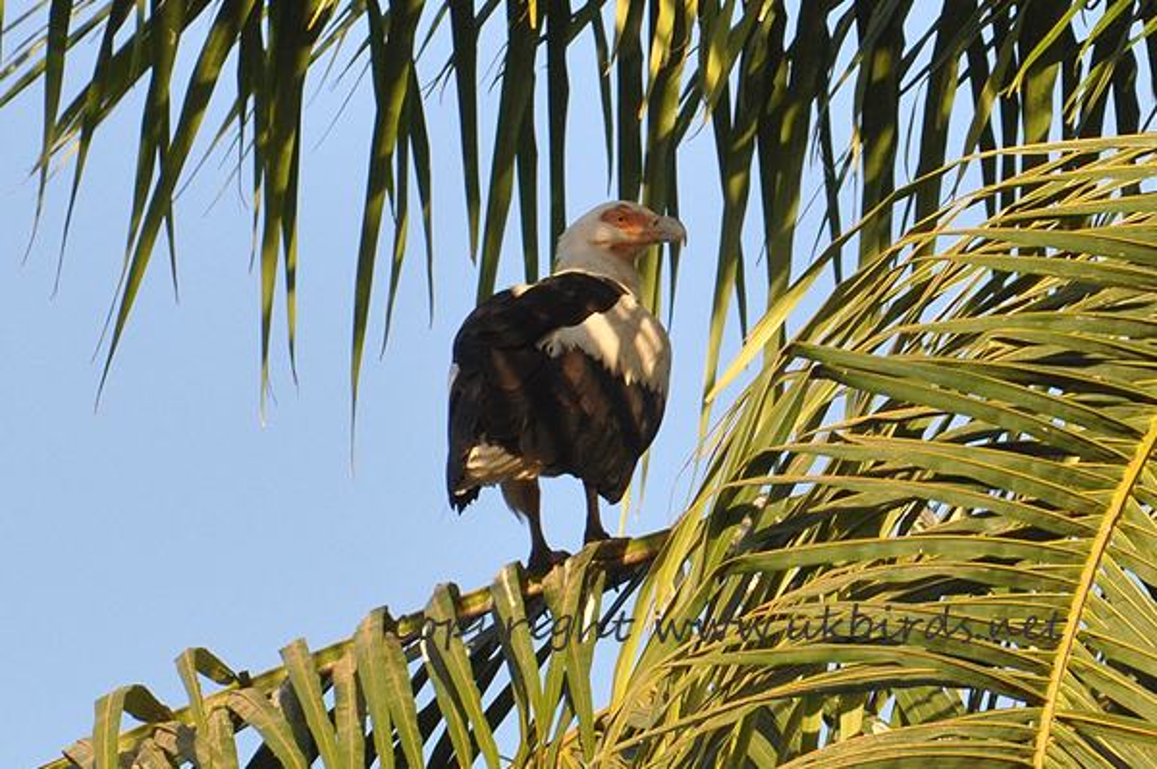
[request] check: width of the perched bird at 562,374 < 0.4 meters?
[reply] Yes.
